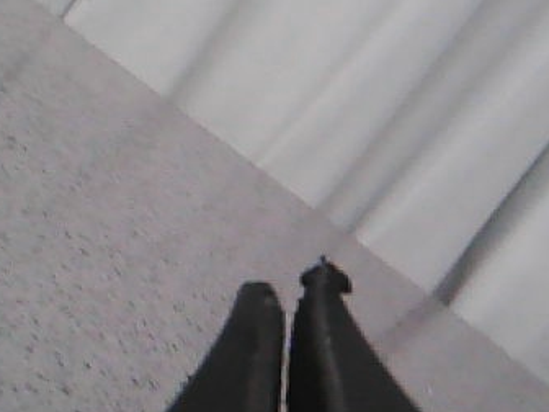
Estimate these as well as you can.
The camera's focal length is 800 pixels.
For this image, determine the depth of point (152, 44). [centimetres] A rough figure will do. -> Somewhere near 62 centimetres.
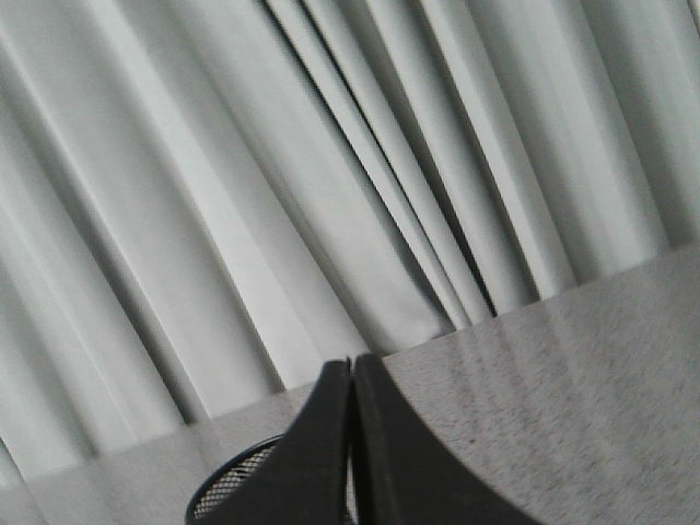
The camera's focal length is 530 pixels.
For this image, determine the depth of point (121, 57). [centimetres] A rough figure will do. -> Somewhere near 67 centimetres.
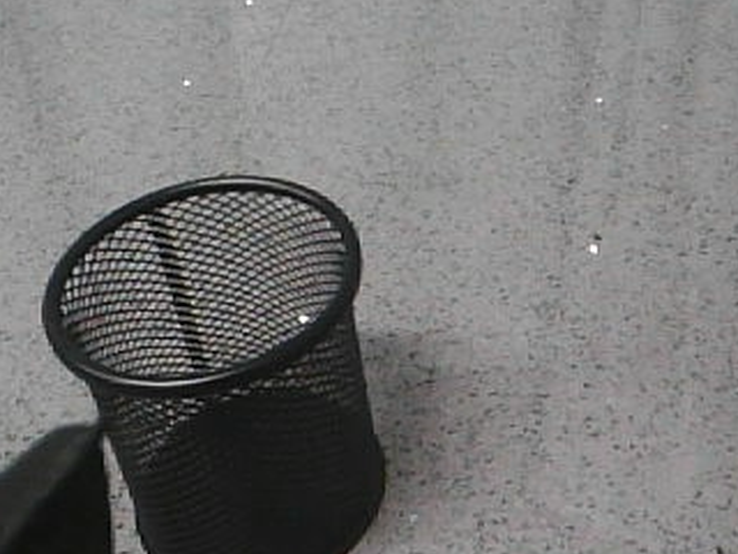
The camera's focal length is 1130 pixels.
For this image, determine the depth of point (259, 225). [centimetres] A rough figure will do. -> Somewhere near 36 centimetres.
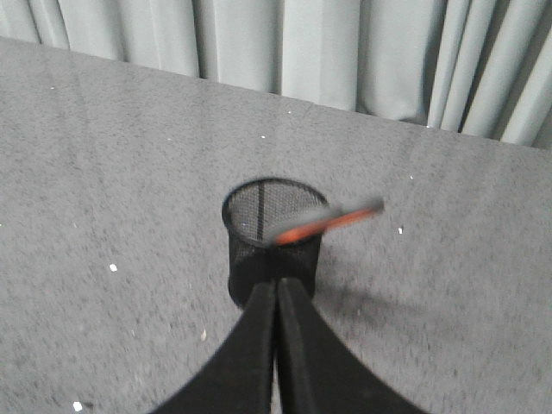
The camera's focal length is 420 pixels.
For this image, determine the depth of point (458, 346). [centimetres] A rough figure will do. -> Somewhere near 36 centimetres.
